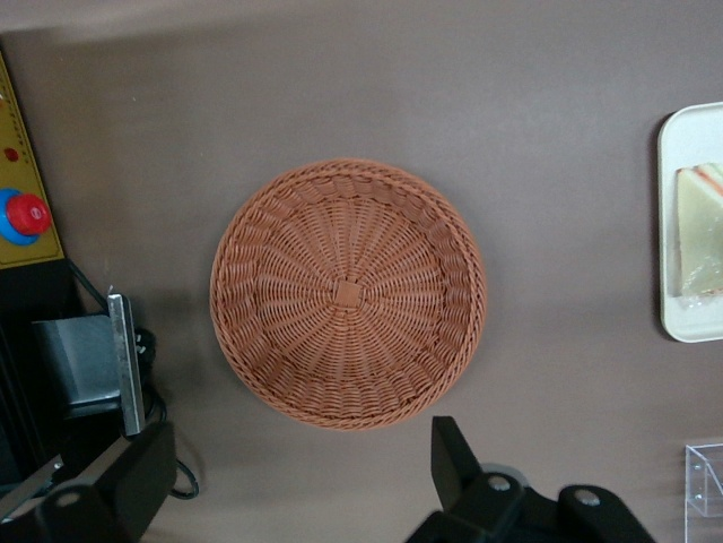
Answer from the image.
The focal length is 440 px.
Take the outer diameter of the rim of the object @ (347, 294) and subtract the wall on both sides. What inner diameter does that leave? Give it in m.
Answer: 0.274 m
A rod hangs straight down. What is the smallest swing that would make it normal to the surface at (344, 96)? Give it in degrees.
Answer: 0 deg
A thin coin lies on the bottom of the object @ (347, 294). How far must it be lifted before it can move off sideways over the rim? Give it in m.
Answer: 0.048 m
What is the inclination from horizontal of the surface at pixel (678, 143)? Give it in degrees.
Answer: 0 deg
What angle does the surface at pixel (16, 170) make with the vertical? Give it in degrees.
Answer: 4 deg
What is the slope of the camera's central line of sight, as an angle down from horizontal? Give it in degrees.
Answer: 81 deg
